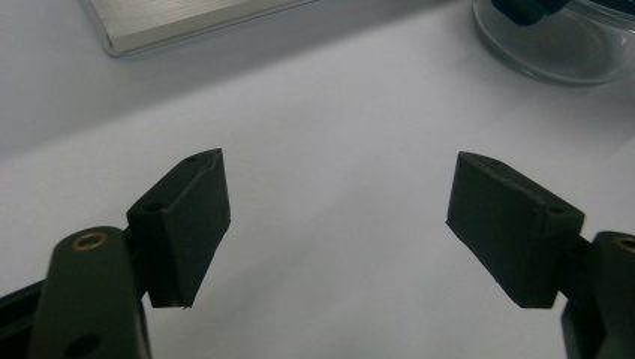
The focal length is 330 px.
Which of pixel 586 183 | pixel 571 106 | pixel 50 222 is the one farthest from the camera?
pixel 571 106

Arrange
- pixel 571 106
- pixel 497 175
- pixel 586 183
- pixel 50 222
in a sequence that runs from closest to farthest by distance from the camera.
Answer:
pixel 497 175 < pixel 50 222 < pixel 586 183 < pixel 571 106

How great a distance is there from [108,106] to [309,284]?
145 millimetres

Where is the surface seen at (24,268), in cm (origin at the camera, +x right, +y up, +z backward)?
(-12.1, -3.7, -13.3)

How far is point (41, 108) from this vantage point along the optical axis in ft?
0.56

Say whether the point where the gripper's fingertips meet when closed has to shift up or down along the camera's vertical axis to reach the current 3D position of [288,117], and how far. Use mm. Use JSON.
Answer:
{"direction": "up", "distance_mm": 32}

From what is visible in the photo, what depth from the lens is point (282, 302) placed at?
5.46 inches

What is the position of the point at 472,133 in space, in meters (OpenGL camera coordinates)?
(0.096, 0.029, -0.202)

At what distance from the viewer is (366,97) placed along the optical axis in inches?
8.08

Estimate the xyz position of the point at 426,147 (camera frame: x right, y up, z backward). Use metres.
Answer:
(0.064, 0.019, -0.192)

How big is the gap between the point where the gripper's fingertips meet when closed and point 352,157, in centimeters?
7.5

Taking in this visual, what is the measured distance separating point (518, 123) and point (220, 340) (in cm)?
21.4

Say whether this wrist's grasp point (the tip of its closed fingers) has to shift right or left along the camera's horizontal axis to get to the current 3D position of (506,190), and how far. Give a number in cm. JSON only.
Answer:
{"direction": "right", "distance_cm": 4.3}

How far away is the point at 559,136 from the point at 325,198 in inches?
6.45

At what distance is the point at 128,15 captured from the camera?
195mm

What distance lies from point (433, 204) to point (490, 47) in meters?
0.16

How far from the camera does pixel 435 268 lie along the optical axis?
0.508 ft

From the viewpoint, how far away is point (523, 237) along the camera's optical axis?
0.08 m

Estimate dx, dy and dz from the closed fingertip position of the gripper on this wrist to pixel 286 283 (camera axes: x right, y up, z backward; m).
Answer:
(-0.018, -0.050, -0.035)

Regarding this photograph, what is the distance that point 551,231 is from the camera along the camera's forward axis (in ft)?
0.24

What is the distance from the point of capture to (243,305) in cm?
13.6

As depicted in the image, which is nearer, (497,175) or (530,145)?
(497,175)

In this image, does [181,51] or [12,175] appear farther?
[181,51]

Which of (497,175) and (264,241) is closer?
(497,175)

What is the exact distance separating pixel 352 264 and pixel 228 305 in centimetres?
5.7

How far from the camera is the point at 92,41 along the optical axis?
20.1cm

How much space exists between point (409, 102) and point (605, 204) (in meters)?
0.13
